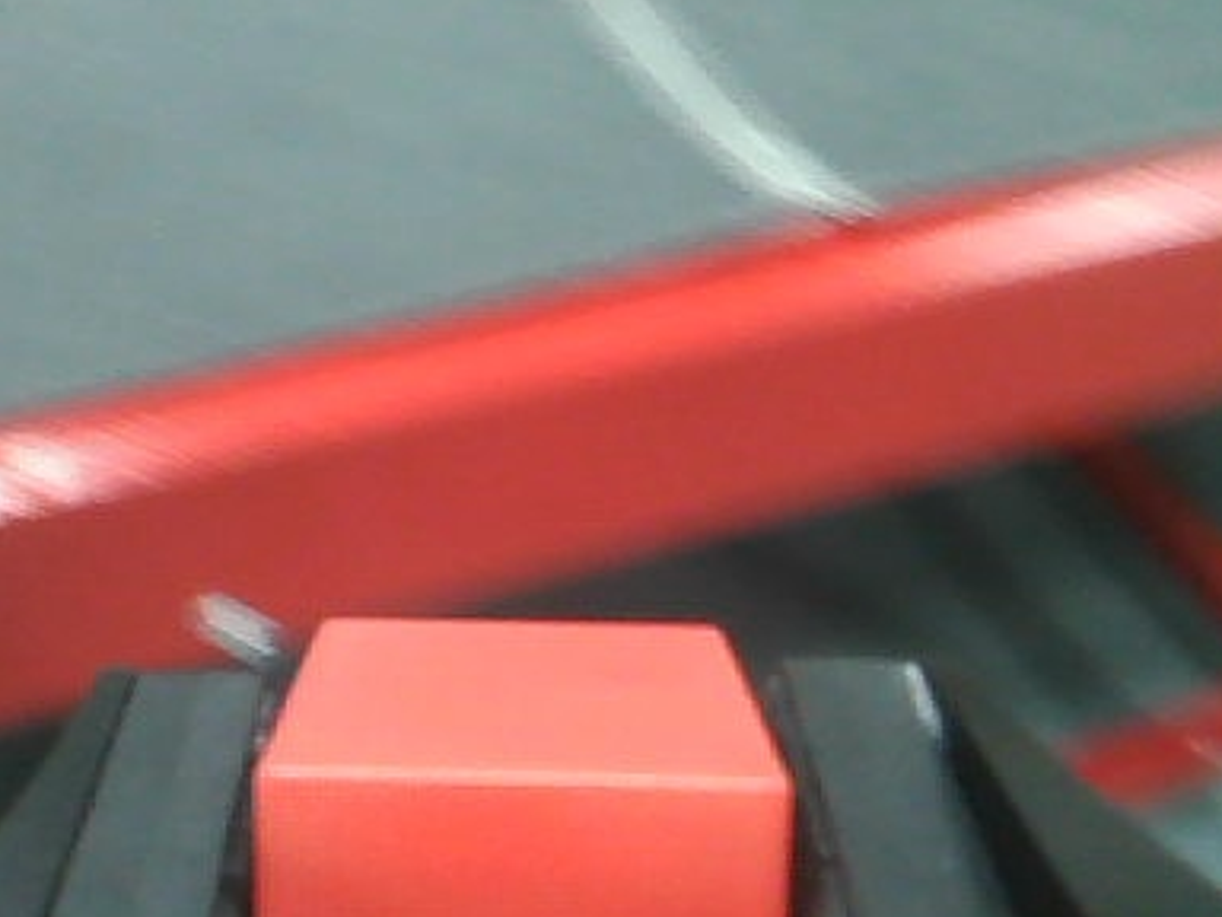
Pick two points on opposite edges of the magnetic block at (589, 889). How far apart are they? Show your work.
True size ≈ 3.1 cm
Edges: (256, 889), (787, 889)
Size in the image = 787 - 256 = 531 px
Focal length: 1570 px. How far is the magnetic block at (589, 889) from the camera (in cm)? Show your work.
Depth = focal length × true size / size in the image = 1570 × 3.1 / 531 = 9.2 cm
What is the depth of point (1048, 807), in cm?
8.8
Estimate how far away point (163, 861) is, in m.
0.087
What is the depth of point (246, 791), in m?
0.094
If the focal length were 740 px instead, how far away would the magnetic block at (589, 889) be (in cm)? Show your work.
Depth = focal length × true size / size in the image = 740 × 3.1 / 531 = 4.3 cm
